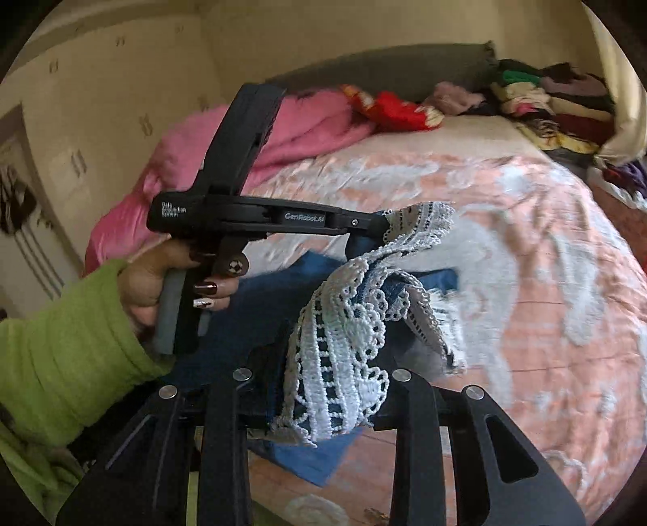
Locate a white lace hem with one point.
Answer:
[347, 323]

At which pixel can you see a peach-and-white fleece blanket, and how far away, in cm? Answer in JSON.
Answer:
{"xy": [525, 283], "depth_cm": 20.2}

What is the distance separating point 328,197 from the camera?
1.589 feet

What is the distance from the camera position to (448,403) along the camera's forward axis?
69 mm

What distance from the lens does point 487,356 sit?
17.0 centimetres

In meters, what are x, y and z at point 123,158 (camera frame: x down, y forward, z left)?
(-0.987, 1.560, 1.804)

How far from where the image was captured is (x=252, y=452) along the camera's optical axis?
170mm

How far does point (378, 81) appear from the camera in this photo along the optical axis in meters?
1.554

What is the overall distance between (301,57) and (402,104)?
1.566m

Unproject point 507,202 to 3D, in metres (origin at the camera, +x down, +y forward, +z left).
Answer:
(-0.111, 0.334, -0.328)

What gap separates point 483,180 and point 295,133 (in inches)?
24.94

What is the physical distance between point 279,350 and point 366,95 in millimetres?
1356

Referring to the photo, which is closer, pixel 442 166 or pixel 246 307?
pixel 246 307

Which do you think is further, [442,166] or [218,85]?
[218,85]

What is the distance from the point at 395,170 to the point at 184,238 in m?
0.522

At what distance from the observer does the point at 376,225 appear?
18.1 cm

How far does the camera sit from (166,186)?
56.0cm

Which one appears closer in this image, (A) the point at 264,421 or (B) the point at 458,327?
(A) the point at 264,421

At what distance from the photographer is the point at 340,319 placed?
0.090m

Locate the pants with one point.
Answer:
(259, 299)

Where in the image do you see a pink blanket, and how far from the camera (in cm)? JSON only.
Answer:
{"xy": [182, 162], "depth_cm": 53.7}
